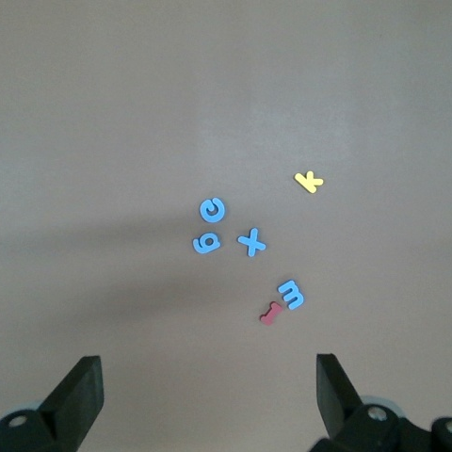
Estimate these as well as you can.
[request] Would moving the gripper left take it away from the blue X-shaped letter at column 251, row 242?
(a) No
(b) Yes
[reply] (b) Yes
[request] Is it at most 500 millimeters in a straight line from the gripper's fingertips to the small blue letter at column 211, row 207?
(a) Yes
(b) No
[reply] (a) Yes
